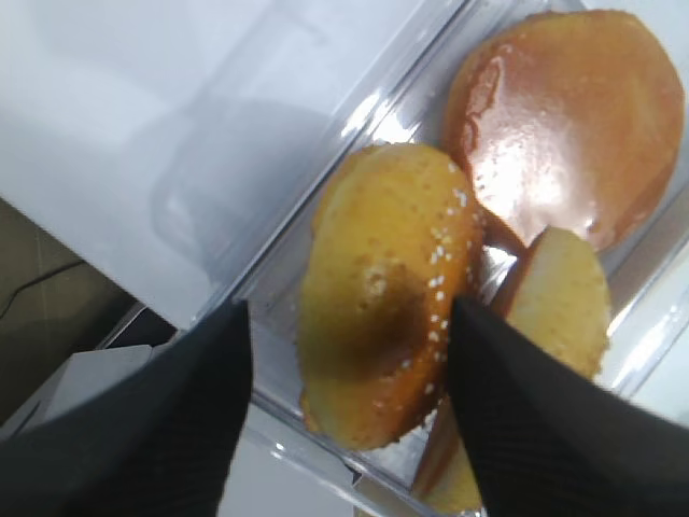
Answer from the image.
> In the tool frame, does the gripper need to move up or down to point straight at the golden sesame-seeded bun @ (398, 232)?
up
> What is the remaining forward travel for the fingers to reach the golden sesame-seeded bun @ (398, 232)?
1.1 centimeters
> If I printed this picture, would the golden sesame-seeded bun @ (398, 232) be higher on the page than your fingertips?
yes
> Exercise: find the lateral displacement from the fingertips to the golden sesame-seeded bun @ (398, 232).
right by 1.1 centimeters
